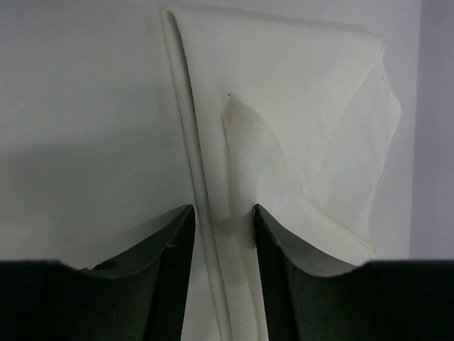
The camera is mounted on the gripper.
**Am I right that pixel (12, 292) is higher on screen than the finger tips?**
No.

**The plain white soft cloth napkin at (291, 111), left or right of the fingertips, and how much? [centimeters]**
Right by 4.8 centimeters.

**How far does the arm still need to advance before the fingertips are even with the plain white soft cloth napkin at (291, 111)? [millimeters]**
77 millimeters.

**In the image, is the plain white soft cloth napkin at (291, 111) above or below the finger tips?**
Above.

